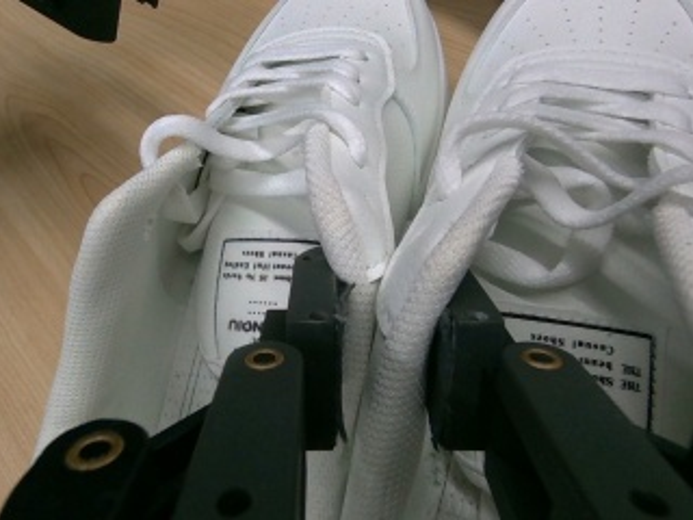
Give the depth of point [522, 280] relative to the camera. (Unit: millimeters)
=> Approximately 116 millimeters.
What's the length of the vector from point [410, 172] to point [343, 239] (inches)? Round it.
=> Approximately 3 inches.
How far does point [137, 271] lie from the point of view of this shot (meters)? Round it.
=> Approximately 0.11 meters.
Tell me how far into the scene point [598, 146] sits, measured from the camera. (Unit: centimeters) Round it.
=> Approximately 11 centimeters.
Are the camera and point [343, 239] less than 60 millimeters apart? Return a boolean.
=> False
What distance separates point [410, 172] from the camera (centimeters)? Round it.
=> Approximately 16 centimeters.
